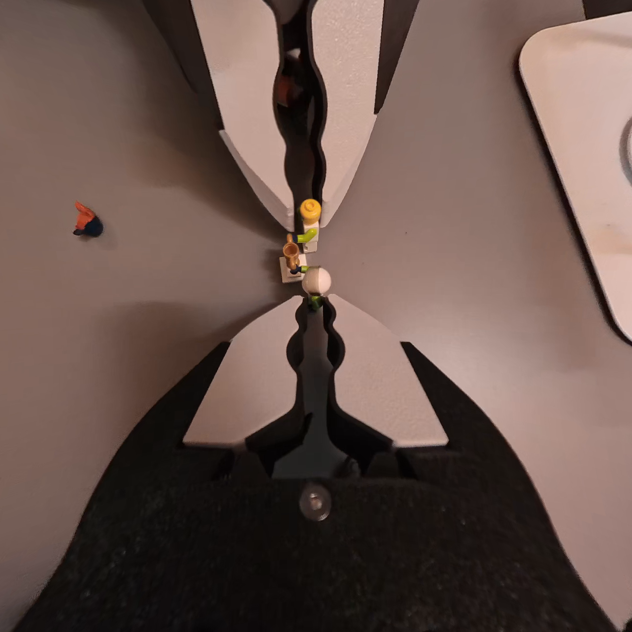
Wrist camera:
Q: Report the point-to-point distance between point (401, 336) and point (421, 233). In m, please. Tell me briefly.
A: Best guess: 0.067 m.
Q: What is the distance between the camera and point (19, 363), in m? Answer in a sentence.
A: The depth is 0.155 m.
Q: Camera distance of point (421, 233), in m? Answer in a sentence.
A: The depth is 0.168 m.
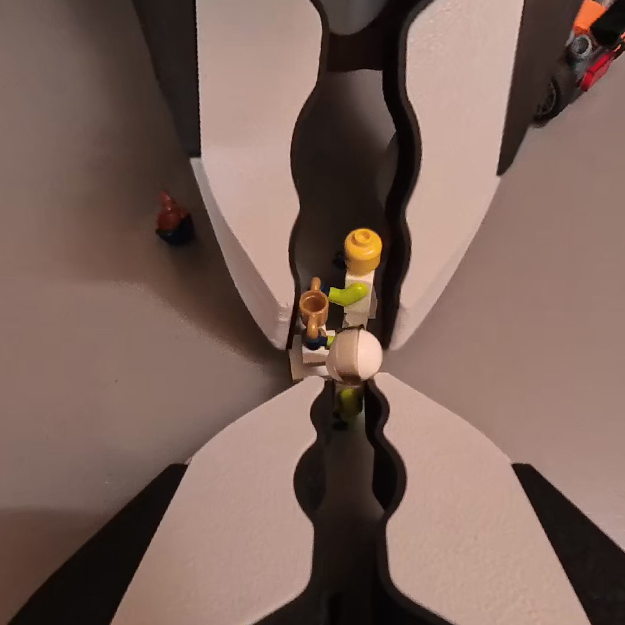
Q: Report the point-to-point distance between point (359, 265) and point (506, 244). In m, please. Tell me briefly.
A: Best guess: 0.075 m.
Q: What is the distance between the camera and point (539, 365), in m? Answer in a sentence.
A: The depth is 0.160 m.
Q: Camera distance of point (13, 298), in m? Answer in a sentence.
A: The depth is 0.184 m.
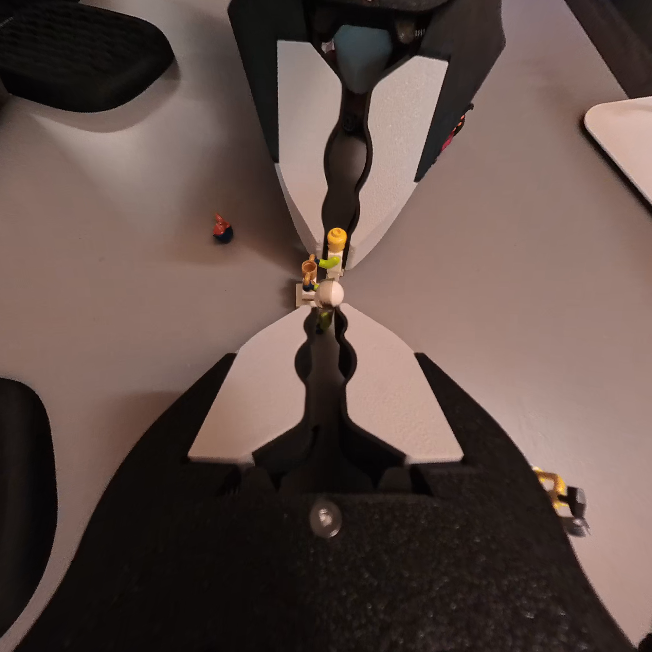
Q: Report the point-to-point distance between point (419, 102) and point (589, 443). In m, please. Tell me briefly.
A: Best guess: 0.178 m.
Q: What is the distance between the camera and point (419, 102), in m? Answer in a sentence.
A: The depth is 0.108 m.
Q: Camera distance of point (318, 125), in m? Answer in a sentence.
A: The depth is 0.116 m.
